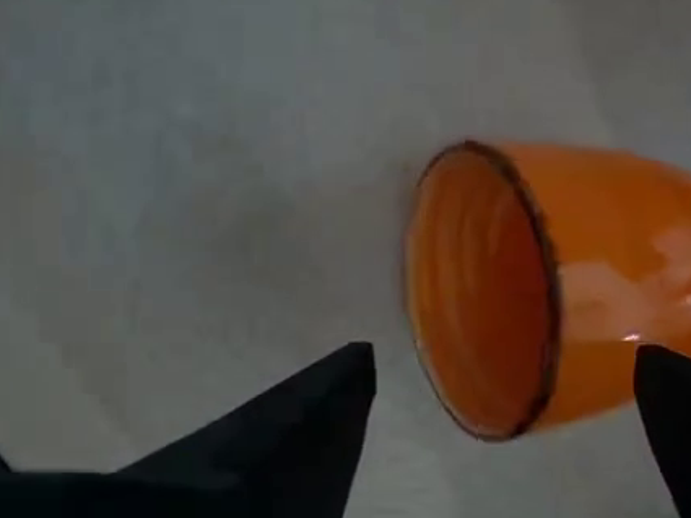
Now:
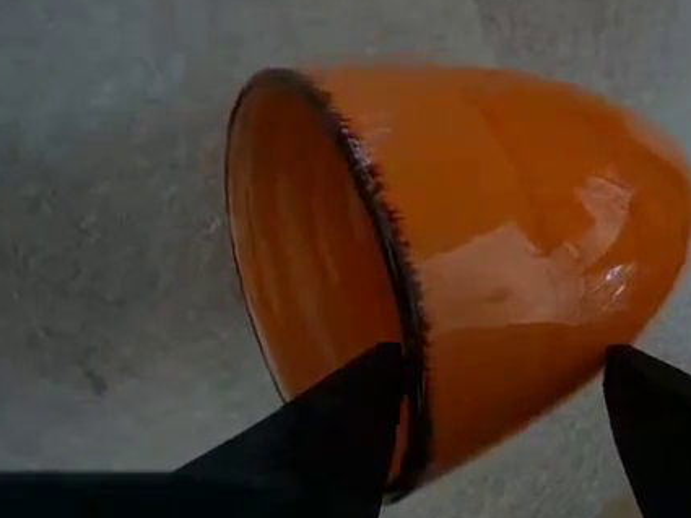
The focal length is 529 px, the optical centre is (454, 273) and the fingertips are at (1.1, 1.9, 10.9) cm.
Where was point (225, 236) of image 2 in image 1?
[399, 259]
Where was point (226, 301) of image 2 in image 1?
[390, 306]
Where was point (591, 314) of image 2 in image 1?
[672, 328]
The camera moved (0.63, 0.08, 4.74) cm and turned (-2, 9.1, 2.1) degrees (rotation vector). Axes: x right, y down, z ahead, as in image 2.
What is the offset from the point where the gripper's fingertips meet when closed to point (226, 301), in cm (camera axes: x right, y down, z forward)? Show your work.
Match in image 1: (390, 306)
Lens distortion: small
Without the rotation = (390, 306) rotated by (2, -9.1, -2.1) degrees = (303, 292)
Shift in x = 303 − 226 = 77 px
Pixels from centre = 303 − 454 = -151 px
Depth = (focal length × move right − pixels from centre × move ahead) / shift = (529 × 0.63 − (-151) × 4.74) / 77 = (333.27 − (-715.74)) / 77 = 1049.01 / 77 = 13.6 cm
Right of the camera = (x − centre x) × depth / focal length = (226 − 454) × 13.6 / 529 = -5.9 cm
Down from the camera = (y − centre y) × depth / focal length = (301 − 273) × 13.6 / 529 = 0.7 cm
Offset = (right, down, depth) − fingertips = (-5.9, 0.7, 13.6) − (1.1, 1.9, 10.9) = (-7.0, -1.2, 2.7) cm
Between the fingers? no
